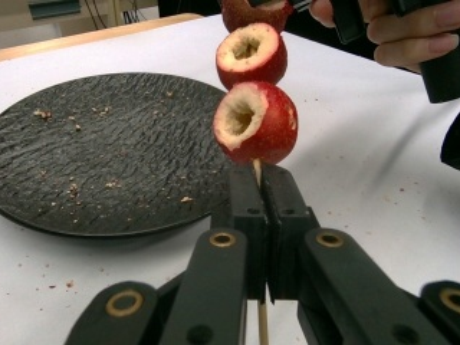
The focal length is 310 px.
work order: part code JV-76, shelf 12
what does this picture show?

a black gripper is holding a skewer with hollowed-out red fruits that look like small apples, next to a dark plate on a white surface.

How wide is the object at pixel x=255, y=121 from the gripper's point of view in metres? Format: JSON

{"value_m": 0.030}

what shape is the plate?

round

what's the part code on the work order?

the part code is JV-76.

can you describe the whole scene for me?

a black gripper holds a thin wooden stick threaded with red, apple-like fruits that have hollowed-out tops. to the left there's a dark textured plate with crumbs on it, all on a white surface. a person's fingers and some more black equipment show at the upper right.

